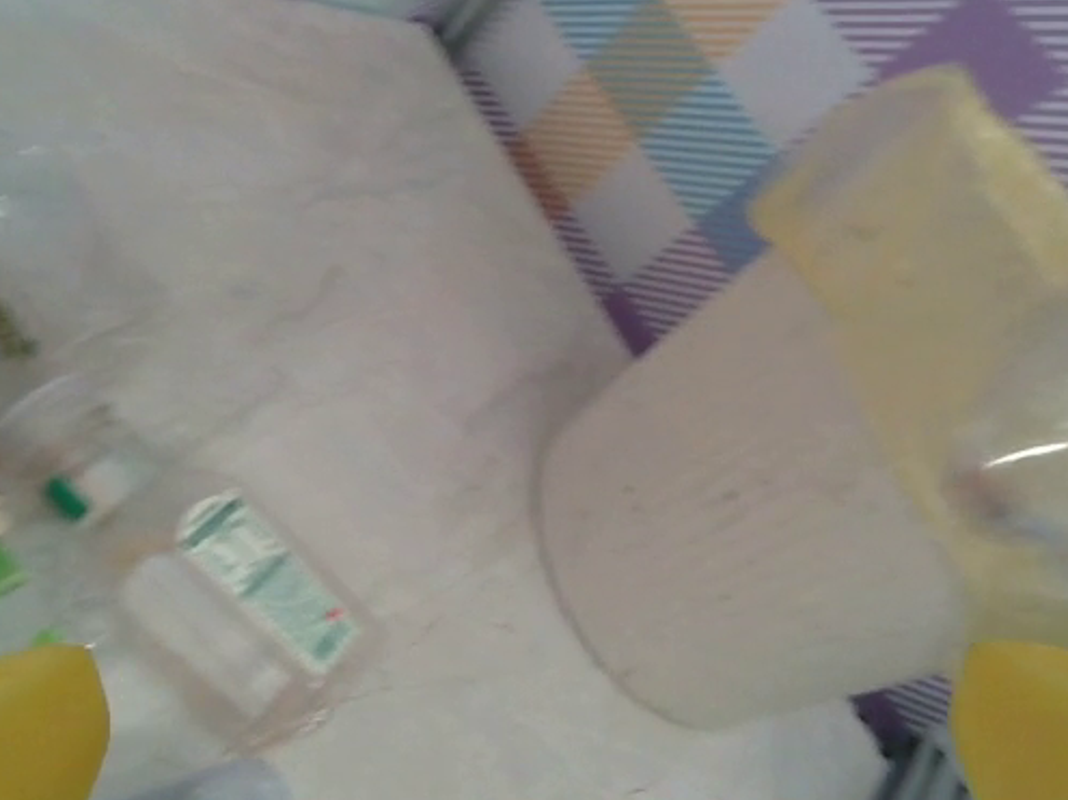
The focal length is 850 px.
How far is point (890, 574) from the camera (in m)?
0.363
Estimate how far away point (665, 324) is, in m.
0.740
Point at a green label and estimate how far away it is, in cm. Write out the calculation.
Location: (227, 540)
Edge pixels: (194, 508), (346, 649)
Apparent size = √((346 - 194)² + (649 - 508)²) = 207 px
Actual size ≈ 7.7 cm
Depth = focal length · actual size / apparent size = 850 · 7.7 / 207 = 31.6 cm
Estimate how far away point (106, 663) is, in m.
0.317
